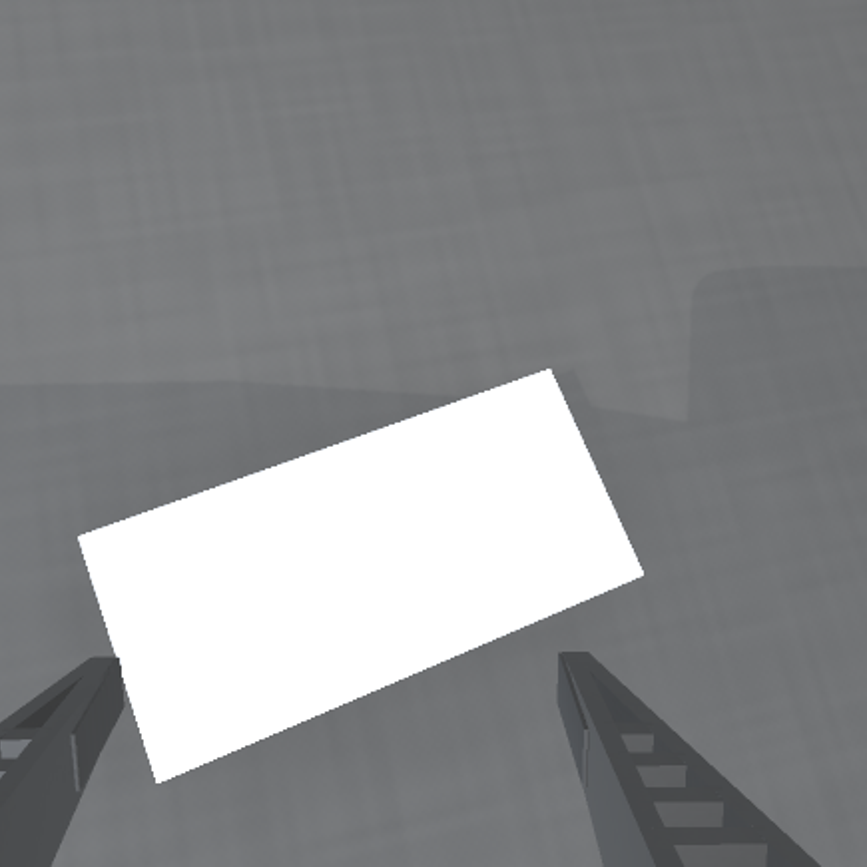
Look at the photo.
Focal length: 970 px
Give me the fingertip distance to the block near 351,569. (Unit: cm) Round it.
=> Around 5 cm to the block near 351,569.
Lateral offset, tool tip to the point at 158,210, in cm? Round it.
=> Roughly 5 cm to the left for the point at 158,210.
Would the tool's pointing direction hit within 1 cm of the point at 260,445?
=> no
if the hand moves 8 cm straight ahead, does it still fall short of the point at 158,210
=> yes
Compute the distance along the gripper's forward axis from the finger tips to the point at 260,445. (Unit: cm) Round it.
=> It's 9 cm.
